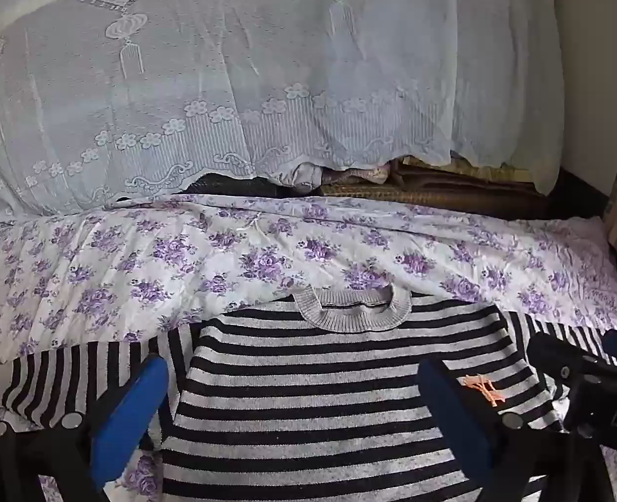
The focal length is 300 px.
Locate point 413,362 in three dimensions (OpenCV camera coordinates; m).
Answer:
(0.122, 0.125, 0.315)

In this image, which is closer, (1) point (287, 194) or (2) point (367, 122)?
(2) point (367, 122)

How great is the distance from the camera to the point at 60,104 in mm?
464

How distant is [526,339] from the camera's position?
0.33 meters

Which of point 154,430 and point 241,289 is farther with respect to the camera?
point 241,289

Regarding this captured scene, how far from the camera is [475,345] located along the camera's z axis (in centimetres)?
33.6

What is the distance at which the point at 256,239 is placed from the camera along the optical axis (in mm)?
496

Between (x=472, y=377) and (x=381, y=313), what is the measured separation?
148mm

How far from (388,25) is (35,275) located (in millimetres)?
851

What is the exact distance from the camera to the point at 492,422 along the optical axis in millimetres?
60

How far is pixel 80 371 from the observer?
254 mm

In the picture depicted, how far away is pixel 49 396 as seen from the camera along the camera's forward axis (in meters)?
0.22

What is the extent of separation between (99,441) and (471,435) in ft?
0.33

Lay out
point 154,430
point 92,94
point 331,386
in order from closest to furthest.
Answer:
point 154,430
point 331,386
point 92,94

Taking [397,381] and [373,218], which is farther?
[373,218]

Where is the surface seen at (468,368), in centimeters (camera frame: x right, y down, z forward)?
(19.5, 13.7, 30.7)

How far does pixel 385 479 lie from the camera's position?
0.20 m

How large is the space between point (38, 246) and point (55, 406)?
1.471ft

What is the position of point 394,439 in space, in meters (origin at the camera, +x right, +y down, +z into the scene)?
(0.082, 0.172, 0.233)

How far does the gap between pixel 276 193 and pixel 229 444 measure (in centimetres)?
54.6

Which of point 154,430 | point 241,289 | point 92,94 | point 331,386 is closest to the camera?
point 154,430

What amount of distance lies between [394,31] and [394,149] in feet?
0.88

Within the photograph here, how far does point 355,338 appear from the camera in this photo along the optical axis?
1.142 feet
